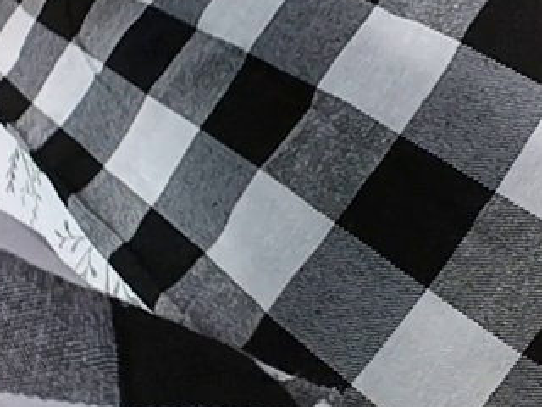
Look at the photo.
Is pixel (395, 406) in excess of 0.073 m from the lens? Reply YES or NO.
YES
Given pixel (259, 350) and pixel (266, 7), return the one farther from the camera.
When pixel (259, 350) and pixel (266, 7) are compared by camera distance, the farther is pixel (266, 7).
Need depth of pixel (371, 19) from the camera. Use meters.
From the look of it, pixel (371, 19) is 0.212 m from the camera.
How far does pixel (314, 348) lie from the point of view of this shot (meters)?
In camera coordinates, pixel (314, 348) has a depth of 0.196 m.
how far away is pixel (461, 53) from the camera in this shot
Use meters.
The estimated depth of pixel (461, 53) from the camera is 0.192 m.
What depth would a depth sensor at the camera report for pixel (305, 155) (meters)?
Pixel (305, 155) appears at a camera distance of 0.216 m.
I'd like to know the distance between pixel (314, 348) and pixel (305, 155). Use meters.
A straight line from pixel (314, 348) to pixel (305, 155) would be 0.071 m long.
